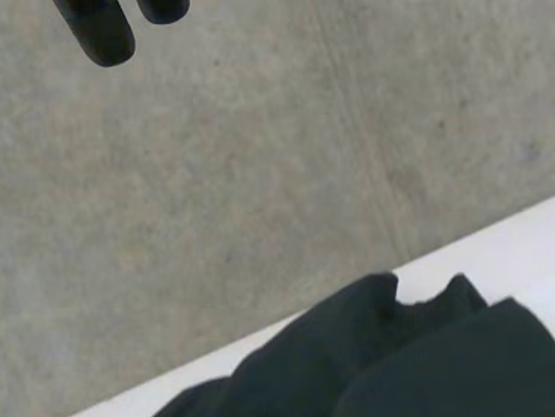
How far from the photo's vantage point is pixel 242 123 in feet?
2.250

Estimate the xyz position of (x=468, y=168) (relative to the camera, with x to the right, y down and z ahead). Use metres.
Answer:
(0.247, -0.052, 0.745)

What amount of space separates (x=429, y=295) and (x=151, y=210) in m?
0.329

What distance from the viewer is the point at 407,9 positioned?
2.262 feet

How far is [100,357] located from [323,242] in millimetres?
294

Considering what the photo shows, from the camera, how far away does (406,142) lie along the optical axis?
2.375 feet

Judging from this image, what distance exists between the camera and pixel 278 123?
0.693 m

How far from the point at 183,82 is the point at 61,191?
178 millimetres

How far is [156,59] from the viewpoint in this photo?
65.6 cm

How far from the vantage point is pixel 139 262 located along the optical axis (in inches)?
27.60

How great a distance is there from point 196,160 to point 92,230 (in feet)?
0.453

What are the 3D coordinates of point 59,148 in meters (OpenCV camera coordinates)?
(-0.233, -0.065, 0.660)

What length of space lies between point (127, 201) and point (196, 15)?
22.0 centimetres

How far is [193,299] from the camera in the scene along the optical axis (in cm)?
72.1

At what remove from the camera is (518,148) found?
2.464 ft

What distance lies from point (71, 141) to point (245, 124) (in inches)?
7.38

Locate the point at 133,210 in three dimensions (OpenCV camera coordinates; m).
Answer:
(-0.161, 0.002, 0.687)

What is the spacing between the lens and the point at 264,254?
28.48 inches
